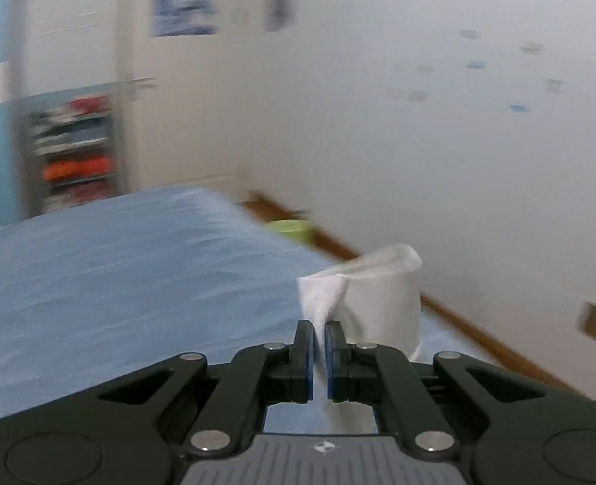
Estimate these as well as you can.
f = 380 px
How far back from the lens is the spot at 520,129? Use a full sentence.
Along the camera's viewing axis, the spot at 520,129 is 37.4 inches out.
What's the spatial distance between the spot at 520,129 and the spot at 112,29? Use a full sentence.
The actual distance between the spot at 520,129 and the spot at 112,29 is close to 89.7 inches.
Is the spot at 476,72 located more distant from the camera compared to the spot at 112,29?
No
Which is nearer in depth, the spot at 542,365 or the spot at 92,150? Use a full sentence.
The spot at 542,365 and the spot at 92,150 differ in depth, and the closer of them is the spot at 542,365.
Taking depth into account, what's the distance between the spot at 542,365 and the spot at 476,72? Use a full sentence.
The direct distance between the spot at 542,365 and the spot at 476,72 works out to 37.6 inches.
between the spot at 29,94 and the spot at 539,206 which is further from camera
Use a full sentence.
Between the spot at 29,94 and the spot at 539,206, the greater distance from the camera belongs to the spot at 29,94.
